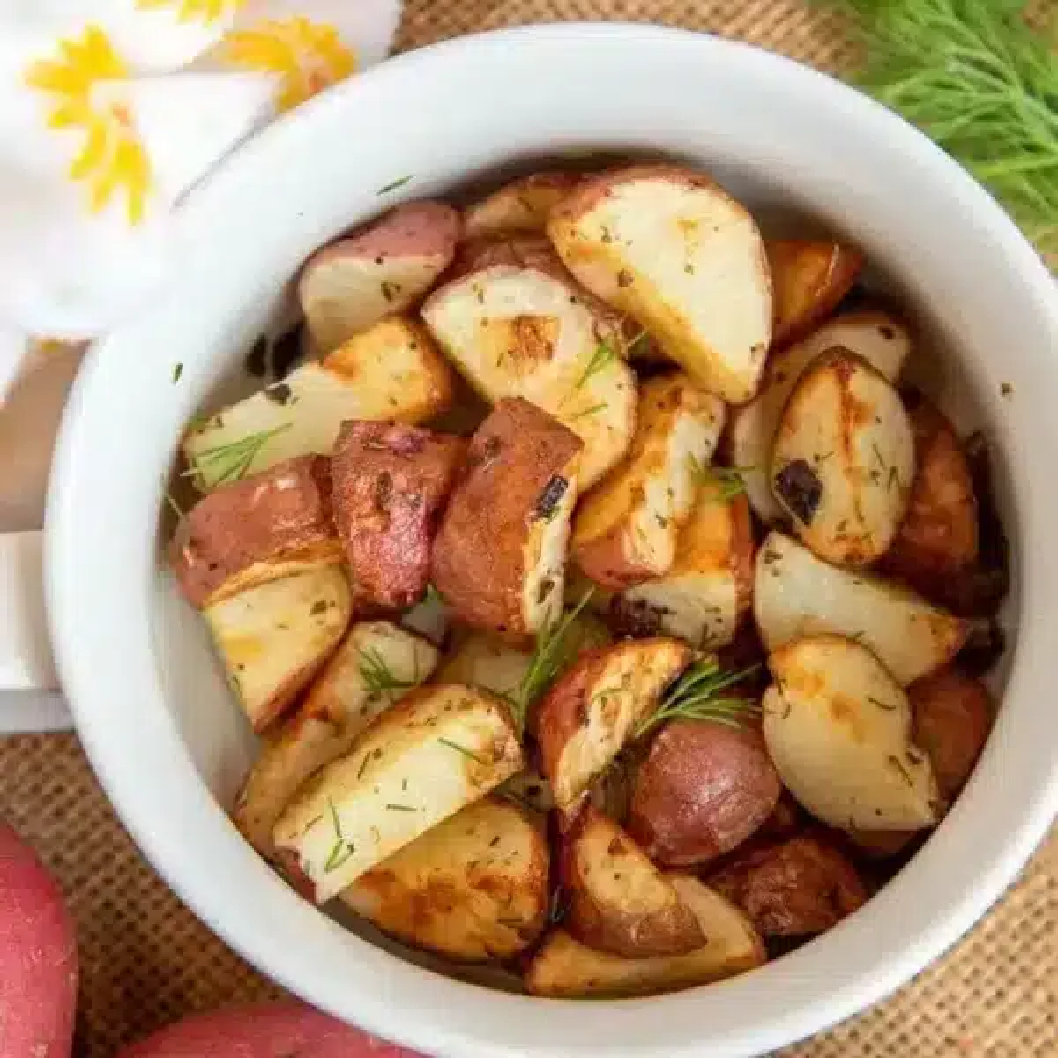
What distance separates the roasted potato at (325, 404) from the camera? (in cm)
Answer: 46.4 centimeters
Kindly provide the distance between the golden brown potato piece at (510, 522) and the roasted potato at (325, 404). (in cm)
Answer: 4.4 centimeters
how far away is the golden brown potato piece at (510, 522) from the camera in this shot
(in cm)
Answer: 44.0 centimeters
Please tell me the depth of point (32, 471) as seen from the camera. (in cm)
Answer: 49.1 centimeters
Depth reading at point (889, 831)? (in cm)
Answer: 46.8 centimeters
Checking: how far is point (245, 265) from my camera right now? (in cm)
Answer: 46.0 centimeters
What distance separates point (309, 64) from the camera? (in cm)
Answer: 48.9 centimeters
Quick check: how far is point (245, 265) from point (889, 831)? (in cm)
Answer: 14.4 centimeters
